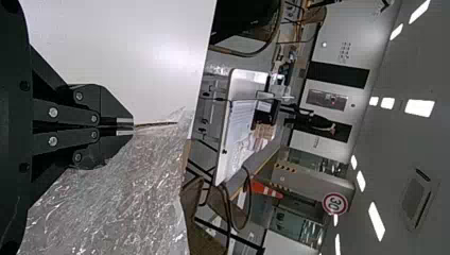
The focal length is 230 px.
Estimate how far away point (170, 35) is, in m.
0.437
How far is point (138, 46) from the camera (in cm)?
37.9
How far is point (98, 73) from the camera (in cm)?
32.8
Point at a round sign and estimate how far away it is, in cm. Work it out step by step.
Location: (334, 203)
Edge pixels: (323, 204), (347, 204)
Span in pixels = 347 - 323 = 24 px
Physical span ~ 44.0 cm
Distance from the camera = focal length * physical span / span in pixels = 230 * 44.0 / 24 = 421.7 cm
